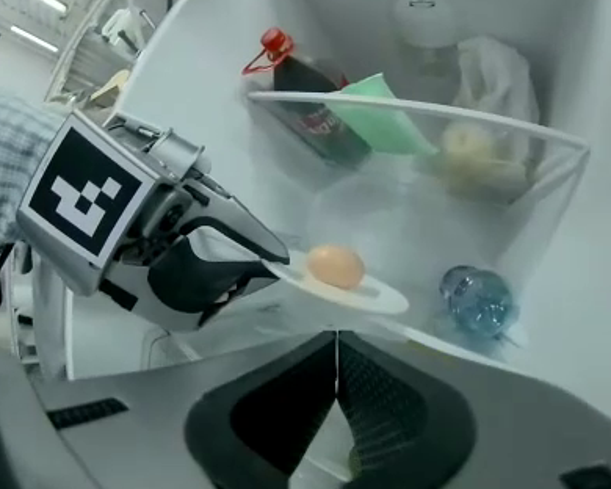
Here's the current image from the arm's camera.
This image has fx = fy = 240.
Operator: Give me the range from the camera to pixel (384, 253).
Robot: It's roughly 461 millimetres from the lens.
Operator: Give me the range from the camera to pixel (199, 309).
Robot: It's roughly 140 millimetres from the lens.
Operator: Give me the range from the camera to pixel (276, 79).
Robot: It's roughly 286 millimetres from the lens.
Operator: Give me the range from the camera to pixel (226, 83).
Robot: It's roughly 271 millimetres from the lens.
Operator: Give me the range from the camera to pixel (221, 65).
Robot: It's roughly 253 millimetres from the lens.
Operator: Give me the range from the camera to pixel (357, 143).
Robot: It's roughly 413 millimetres from the lens.
